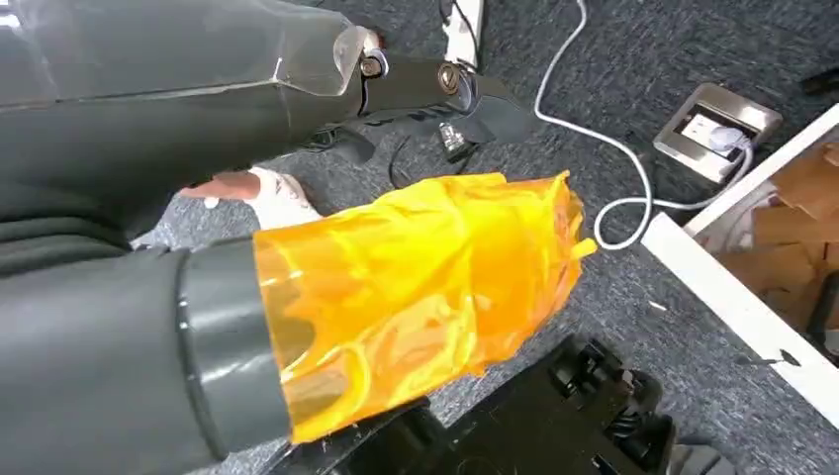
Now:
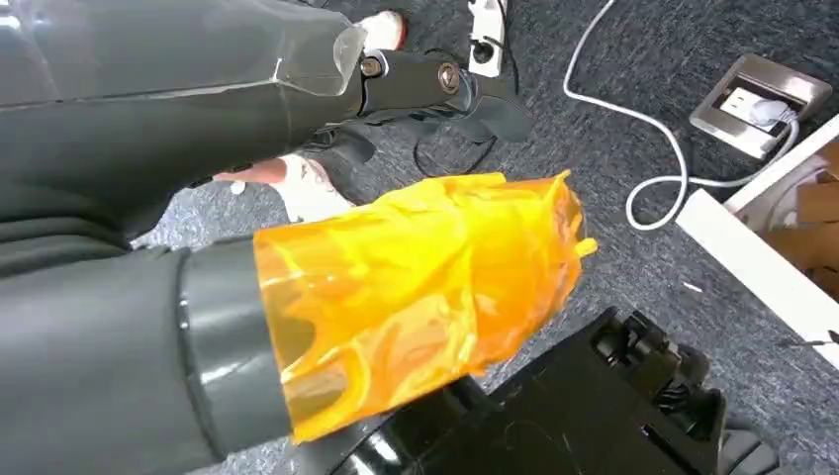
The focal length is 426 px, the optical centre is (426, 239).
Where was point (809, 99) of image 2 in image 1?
[762, 127]
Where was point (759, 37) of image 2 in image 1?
[716, 67]
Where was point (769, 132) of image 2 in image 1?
[726, 157]
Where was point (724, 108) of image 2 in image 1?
[685, 133]
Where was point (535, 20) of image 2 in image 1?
[508, 43]
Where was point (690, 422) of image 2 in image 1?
[643, 447]
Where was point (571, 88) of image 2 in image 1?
[542, 110]
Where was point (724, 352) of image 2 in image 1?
[687, 369]
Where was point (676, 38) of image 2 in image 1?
[640, 65]
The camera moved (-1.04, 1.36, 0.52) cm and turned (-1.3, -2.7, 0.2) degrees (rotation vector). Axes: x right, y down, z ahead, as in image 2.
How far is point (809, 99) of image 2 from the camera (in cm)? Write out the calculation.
Match in image 1: (762, 127)
Lens distortion: small
With the camera's turn undone = (762, 127) rotated by (1.3, 2.7, -0.2) degrees = (798, 111)
Disparity in y = 111 − 99 = 12 px
Pixels from centre = 111 − 239 = -128 px
Depth = (focal length × move down − pixels from centre × move ahead) ÷ disparity = (426 × 1.36 − (-128) × 0.52) ÷ 12 = (579.36 − (-66.56)) ÷ 12 = 645.92 ÷ 12 = 53.8 cm
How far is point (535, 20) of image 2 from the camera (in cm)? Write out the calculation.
Match in image 1: (508, 43)
Lens distortion: small
With the camera's turn undone = (508, 43) rotated by (1.3, 2.7, -0.2) degrees = (529, 29)
Disparity in y = 29 − 20 = 9 px, too small to triangulate
Depth ≈ 72.4 cm
